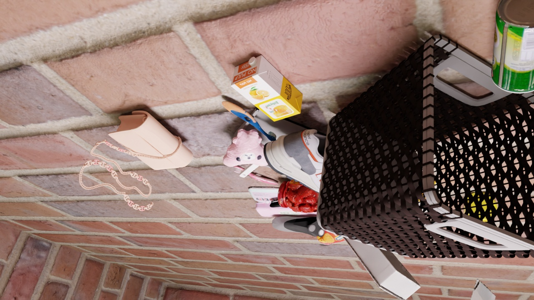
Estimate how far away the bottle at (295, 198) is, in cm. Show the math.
Opposite edges: (277, 196), (318, 196)
Physical size: about 10.2 cm
Size in pixels = 318 - 277 = 41 px
Focal length: about 380 px
Distance = focal length * physical size / size in pixels = 380 * 10.2 / 41 = 94.5 cm
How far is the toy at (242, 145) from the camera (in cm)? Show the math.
Opposite edges: (222, 162), (267, 162)
Physical size: about 9.0 cm
Size in pixels = 267 - 222 = 45 px
Distance = focal length * physical size / size in pixels = 380 * 9.0 / 45 = 76.0 cm
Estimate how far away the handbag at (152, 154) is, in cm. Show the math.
Opposite edges: (150, 113), (84, 189)
Physical size: about 21.5 cm
Size in pixels = sqrt((150 - 84)^2 + (189 - 113)^2) = 101 px
Distance = focal length * physical size / size in pixels = 380 * 21.5 / 101 = 80.9 cm
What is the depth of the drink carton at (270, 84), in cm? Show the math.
Opposite edges: (240, 64), (294, 115)
Physical size: about 12.5 cm
Size in pixels = sqrt((294 - 240)^2 + (115 - 64)^2) = 74 px
Distance = focal length * physical size / size in pixels = 380 * 12.5 / 74 = 64.2 cm
